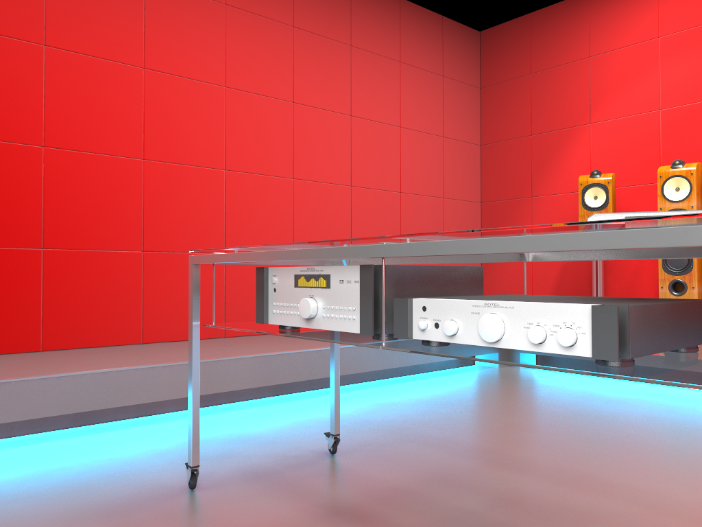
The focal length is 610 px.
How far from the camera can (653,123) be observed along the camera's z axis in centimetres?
419

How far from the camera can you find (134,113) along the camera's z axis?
3280 mm

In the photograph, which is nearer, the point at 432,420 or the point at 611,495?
the point at 611,495

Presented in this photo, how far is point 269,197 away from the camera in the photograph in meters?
3.84

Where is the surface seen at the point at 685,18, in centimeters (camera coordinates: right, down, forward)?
(223, -163, 404)

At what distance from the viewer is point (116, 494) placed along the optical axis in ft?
5.63

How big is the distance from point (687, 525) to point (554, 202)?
3.53m

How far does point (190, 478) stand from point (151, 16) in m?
2.63

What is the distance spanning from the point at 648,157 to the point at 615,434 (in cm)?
254

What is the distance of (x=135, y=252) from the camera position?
327cm

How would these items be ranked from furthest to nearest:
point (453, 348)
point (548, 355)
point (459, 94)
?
point (459, 94) > point (453, 348) > point (548, 355)

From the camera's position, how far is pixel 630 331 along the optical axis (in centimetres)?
87

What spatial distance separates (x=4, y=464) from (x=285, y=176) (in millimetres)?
2397

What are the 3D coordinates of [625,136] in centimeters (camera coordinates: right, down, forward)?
(196, -91, 434)

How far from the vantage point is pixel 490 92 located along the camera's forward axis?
17.1ft

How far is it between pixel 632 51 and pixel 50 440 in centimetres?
431

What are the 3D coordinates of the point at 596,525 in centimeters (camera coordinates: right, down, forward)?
(60, 65, 150)

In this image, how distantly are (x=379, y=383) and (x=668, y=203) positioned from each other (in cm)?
200

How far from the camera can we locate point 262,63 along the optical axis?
3.82m

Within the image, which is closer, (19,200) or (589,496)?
(589,496)

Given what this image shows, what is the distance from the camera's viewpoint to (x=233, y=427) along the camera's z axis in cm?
247

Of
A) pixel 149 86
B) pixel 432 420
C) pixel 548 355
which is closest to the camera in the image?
pixel 548 355
